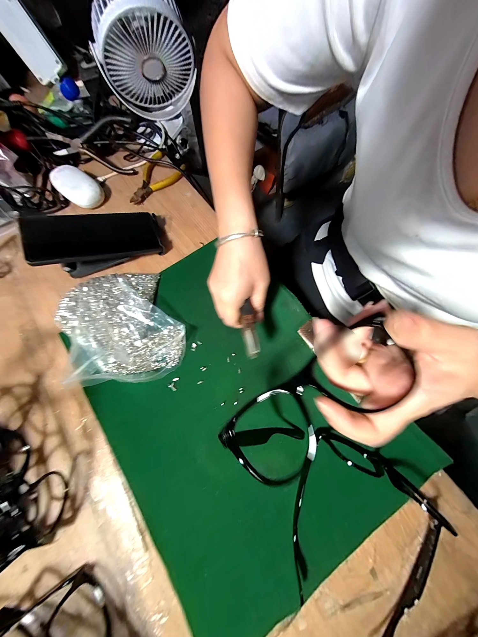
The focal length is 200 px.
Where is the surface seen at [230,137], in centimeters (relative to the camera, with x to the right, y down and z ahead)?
(-0.9, -19.8, 22.1)

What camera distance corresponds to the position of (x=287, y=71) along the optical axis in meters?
0.184

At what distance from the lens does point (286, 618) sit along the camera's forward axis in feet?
0.677

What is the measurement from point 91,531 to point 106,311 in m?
0.259

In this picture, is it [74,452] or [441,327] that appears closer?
[441,327]

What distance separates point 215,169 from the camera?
232 millimetres

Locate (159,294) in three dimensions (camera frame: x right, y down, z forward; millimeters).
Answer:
(-122, -37, 311)

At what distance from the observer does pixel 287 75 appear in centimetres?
18.7

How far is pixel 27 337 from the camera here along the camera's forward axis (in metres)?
0.304

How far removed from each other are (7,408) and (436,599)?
541 millimetres

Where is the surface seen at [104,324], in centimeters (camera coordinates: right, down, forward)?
(-18.3, 0.8, 27.5)

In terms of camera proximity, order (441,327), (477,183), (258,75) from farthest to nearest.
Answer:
(258,75)
(477,183)
(441,327)

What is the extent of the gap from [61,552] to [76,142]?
591 millimetres

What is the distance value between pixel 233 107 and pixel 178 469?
416 mm

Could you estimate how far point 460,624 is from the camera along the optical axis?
20.2 cm

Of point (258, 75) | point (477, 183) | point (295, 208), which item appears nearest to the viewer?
point (477, 183)

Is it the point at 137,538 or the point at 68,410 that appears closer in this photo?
the point at 137,538

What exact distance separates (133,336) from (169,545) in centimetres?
24.5

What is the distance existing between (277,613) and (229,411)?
19.6cm

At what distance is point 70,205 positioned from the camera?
1.185 ft

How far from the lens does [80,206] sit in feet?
1.158

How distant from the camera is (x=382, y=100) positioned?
0.509ft

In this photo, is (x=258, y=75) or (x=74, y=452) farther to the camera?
(x=74, y=452)
